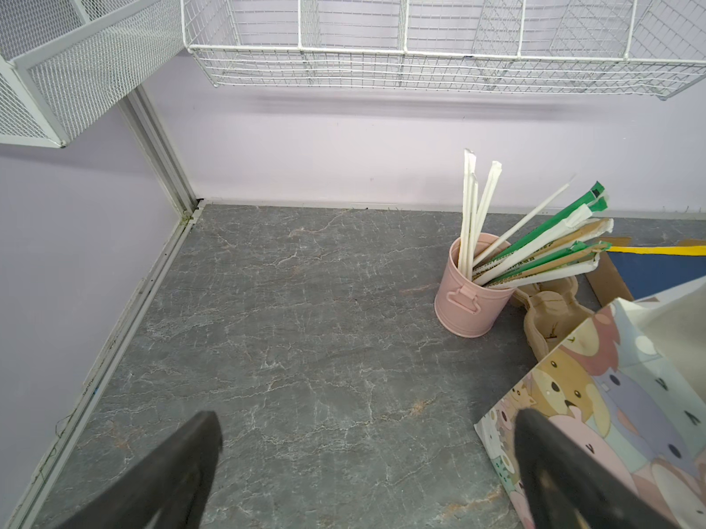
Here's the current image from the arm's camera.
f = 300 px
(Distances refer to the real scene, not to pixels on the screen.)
| the spot at pixel (242, 121) → the spot at pixel (299, 50) length | 287 mm |
| camera proximity the spot at pixel (73, 433) vs the spot at pixel (679, 126) | the spot at pixel (73, 433) |
| Distance (the spot at pixel (73, 433), the spot at pixel (679, 126)) | 1019 mm |
| 3D distance between the spot at pixel (326, 116) and the spot at pixel (388, 191) | 189 mm |
| depth to the spot at pixel (242, 121) | 543 mm |
| the spot at pixel (299, 50) or the spot at pixel (326, 116) nearer camera | the spot at pixel (299, 50) |
